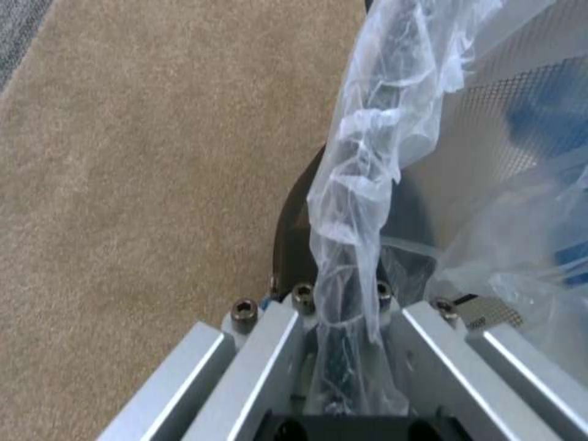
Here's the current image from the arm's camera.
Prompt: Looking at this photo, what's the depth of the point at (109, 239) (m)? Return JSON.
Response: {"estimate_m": 0.376}

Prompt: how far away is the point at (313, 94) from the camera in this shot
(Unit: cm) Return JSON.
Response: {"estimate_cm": 48.6}

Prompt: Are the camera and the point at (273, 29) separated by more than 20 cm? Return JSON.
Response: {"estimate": true}

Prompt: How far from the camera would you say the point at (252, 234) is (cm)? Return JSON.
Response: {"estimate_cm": 41.6}

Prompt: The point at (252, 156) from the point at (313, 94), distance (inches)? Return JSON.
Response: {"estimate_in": 5.2}

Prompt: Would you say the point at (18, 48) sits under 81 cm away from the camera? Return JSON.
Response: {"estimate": true}

